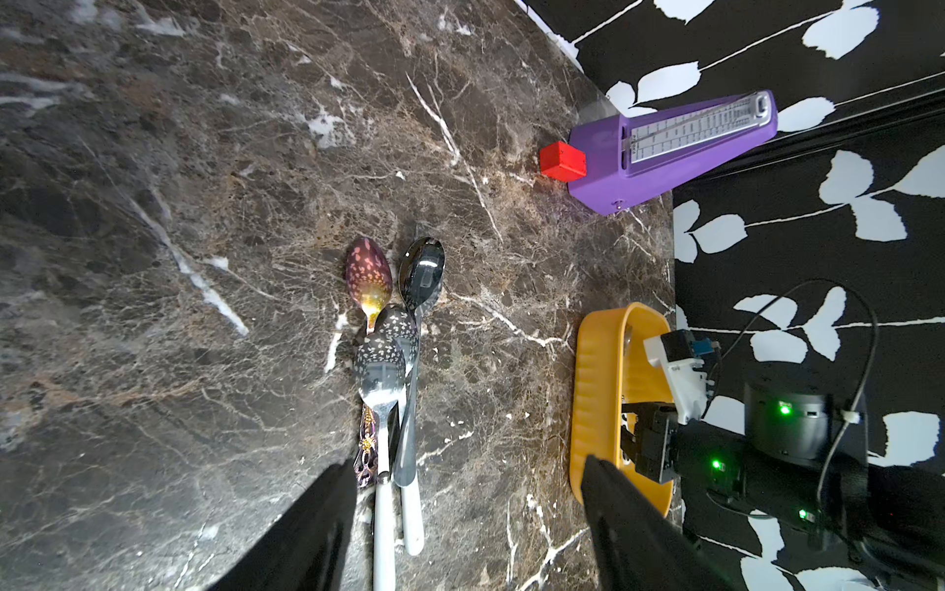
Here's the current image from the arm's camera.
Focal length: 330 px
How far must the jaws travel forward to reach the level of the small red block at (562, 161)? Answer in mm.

Around 344mm.

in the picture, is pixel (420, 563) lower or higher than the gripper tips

Lower.

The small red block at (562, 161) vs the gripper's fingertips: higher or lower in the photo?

Higher.

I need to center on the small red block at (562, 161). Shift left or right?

Right.

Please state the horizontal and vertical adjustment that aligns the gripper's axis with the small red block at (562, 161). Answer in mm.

Right: 115mm, up: 36mm.

